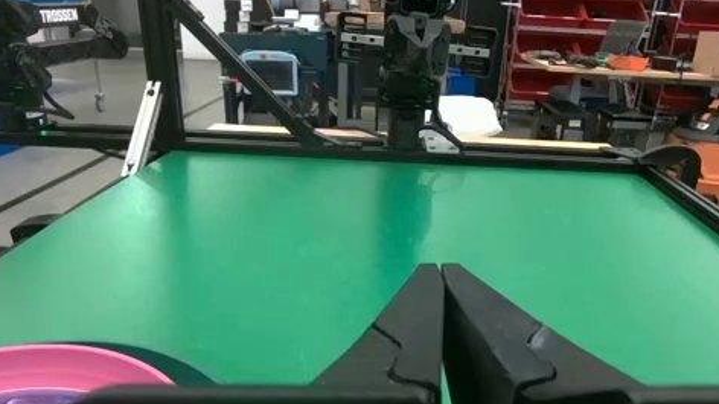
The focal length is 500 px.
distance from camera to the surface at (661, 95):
9.9 ft
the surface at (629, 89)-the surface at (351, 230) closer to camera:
The surface at (351, 230)
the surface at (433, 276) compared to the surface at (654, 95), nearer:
The surface at (433, 276)
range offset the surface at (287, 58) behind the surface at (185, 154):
6.1 ft
